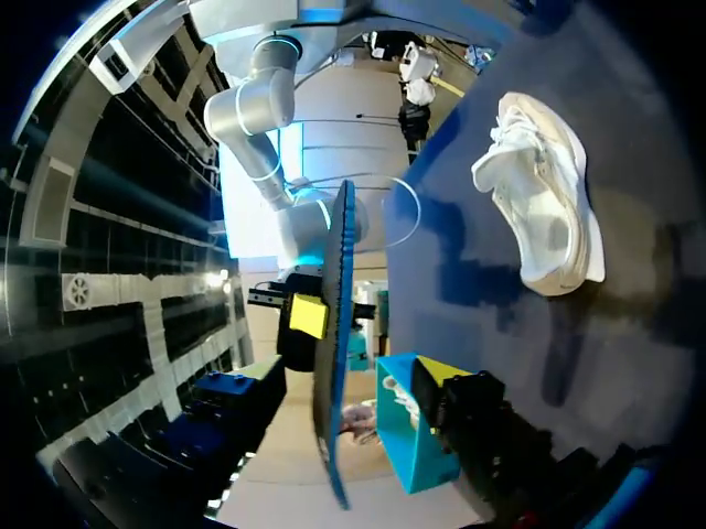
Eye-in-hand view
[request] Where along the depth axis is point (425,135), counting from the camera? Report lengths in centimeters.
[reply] 202.0 cm
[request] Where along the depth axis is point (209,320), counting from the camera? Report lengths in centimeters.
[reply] 499.6 cm
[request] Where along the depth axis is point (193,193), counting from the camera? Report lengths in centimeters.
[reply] 432.9 cm
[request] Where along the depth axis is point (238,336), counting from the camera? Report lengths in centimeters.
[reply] 599.2 cm
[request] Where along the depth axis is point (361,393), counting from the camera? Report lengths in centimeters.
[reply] 251.7 cm
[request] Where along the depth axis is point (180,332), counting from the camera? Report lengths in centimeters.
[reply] 390.5 cm
